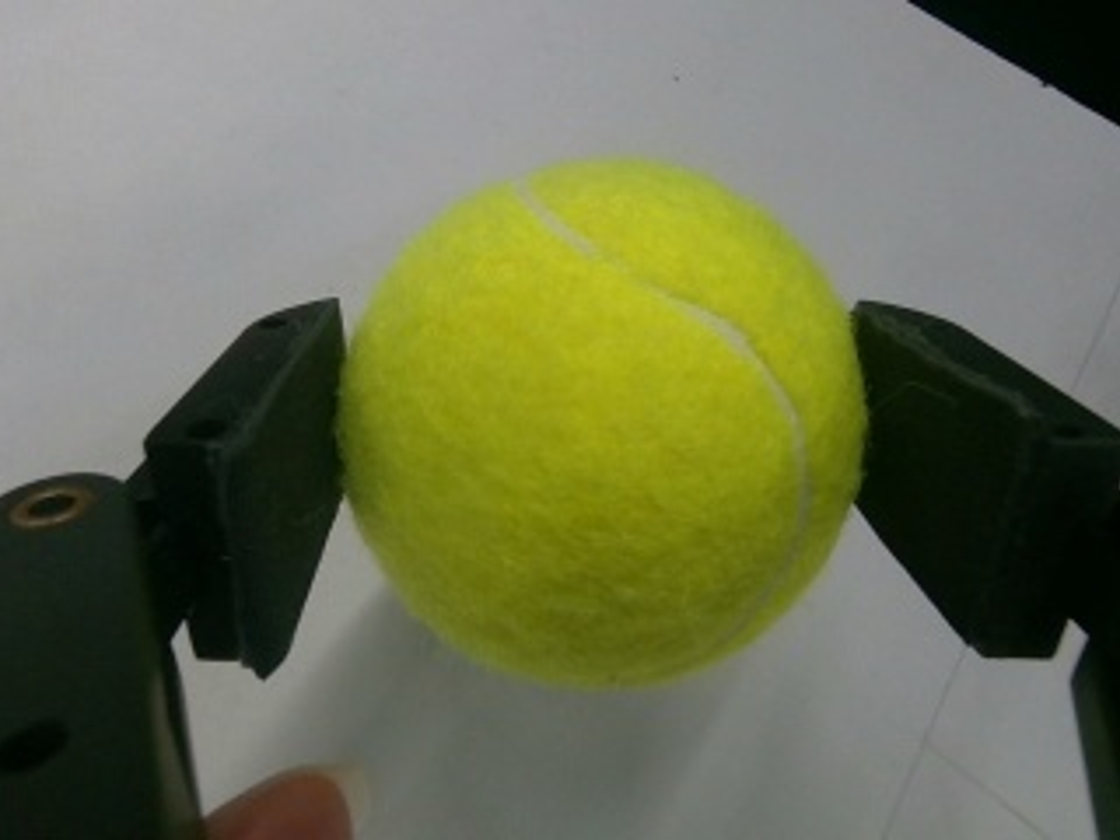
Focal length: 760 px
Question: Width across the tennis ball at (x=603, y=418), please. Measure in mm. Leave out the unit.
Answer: 67

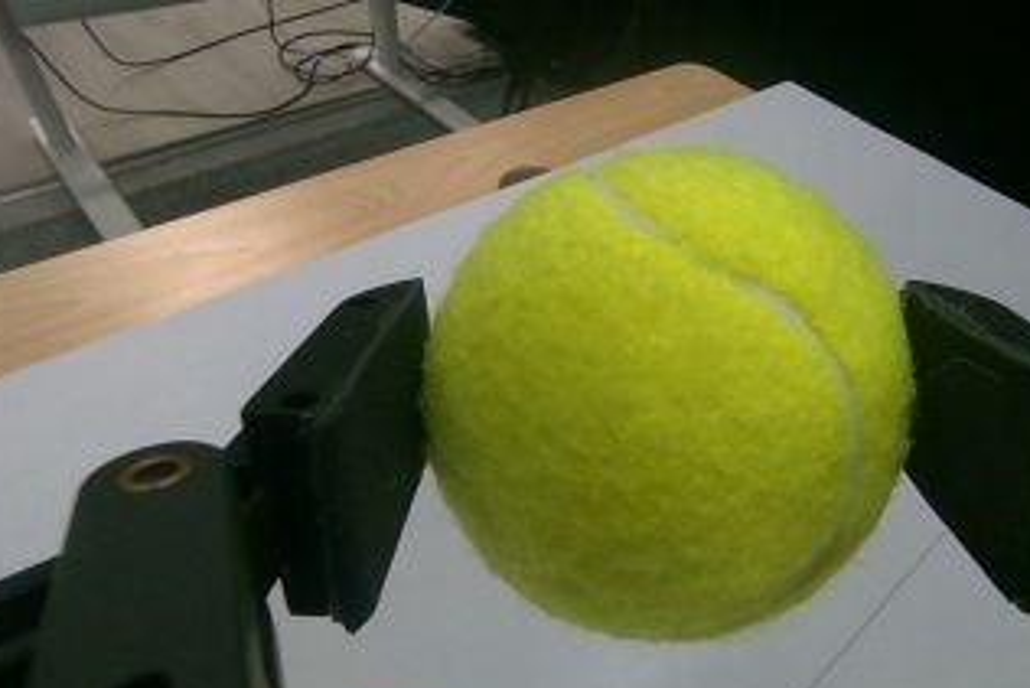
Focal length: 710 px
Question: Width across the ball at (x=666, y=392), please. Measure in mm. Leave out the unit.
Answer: 66

